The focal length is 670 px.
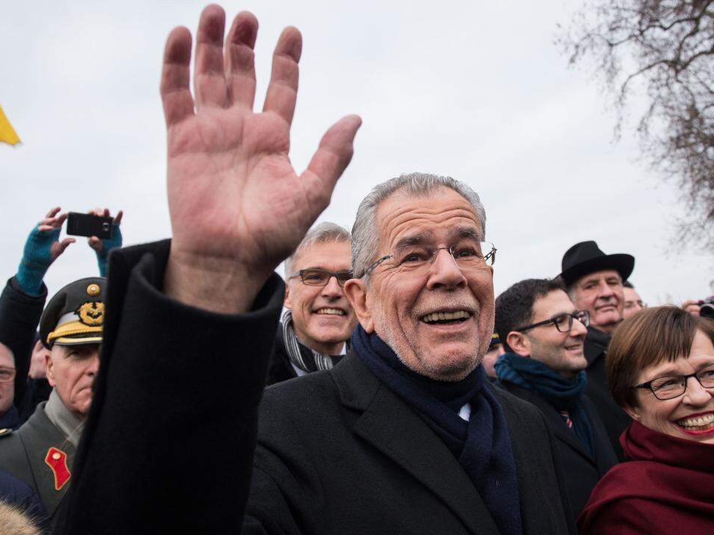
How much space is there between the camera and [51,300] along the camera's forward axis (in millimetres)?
3120

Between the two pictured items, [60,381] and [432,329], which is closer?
[432,329]

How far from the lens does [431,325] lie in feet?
6.88

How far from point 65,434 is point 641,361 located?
2.42 metres

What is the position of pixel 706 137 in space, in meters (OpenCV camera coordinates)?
(5.87, -2.19, 11.29)

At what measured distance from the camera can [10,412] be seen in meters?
3.89

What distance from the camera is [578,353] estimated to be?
381cm

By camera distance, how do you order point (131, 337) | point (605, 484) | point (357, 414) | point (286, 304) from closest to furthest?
point (131, 337)
point (357, 414)
point (605, 484)
point (286, 304)

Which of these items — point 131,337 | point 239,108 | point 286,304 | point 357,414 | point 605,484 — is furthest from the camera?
point 286,304

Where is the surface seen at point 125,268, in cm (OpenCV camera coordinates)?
(-35, 0, 101)

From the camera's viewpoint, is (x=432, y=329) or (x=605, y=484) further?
(x=605, y=484)

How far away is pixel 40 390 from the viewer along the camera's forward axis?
470 centimetres

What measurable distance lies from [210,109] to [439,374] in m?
1.16

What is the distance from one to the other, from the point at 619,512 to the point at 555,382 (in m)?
1.26

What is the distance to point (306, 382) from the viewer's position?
1992 mm

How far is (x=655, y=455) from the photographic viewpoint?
99.6 inches

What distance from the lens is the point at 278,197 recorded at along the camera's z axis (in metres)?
1.15

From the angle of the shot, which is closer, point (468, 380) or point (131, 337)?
point (131, 337)

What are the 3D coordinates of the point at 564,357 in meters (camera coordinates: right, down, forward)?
(1.15, 0.50, 3.76)

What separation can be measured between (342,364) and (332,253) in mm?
1710

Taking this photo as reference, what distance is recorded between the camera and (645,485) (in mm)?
2433

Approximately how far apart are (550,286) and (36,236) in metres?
3.06

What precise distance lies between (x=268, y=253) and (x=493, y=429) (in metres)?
1.21
